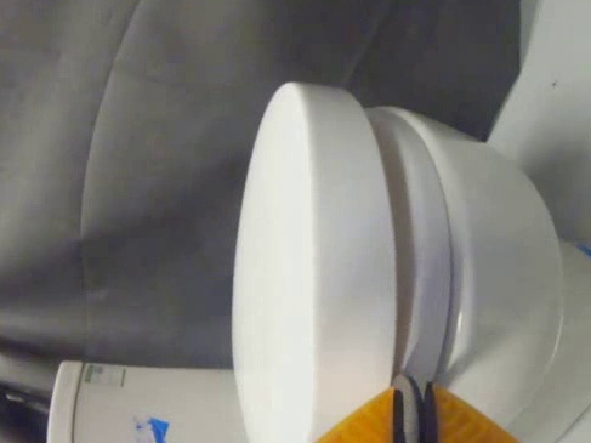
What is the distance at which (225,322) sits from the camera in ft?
2.71

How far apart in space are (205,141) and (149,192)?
0.14m

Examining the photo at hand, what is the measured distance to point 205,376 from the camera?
1.745ft

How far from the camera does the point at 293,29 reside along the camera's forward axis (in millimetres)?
566

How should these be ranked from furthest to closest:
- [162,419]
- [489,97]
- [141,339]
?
[141,339] > [489,97] > [162,419]

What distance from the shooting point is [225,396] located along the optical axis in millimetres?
500

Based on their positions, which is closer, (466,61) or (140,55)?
(140,55)

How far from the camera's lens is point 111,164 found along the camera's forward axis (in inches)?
24.65

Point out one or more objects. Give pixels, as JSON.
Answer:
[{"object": "toilet lid", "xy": [308, 276]}, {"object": "toilet bowl", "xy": [490, 265]}]

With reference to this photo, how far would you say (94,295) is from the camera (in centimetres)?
73.5

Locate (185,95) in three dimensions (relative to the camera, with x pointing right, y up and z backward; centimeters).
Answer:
(-18.8, 22.7, -59.5)

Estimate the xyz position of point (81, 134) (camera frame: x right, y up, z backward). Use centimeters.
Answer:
(-37.4, 16.8, -59.2)

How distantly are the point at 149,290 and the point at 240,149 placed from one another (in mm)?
363

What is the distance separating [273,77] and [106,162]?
32.0 centimetres

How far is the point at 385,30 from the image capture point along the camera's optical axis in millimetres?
589

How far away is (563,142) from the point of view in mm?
566

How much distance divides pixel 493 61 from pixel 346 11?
317 mm

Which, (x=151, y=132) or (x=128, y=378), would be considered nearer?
(x=128, y=378)
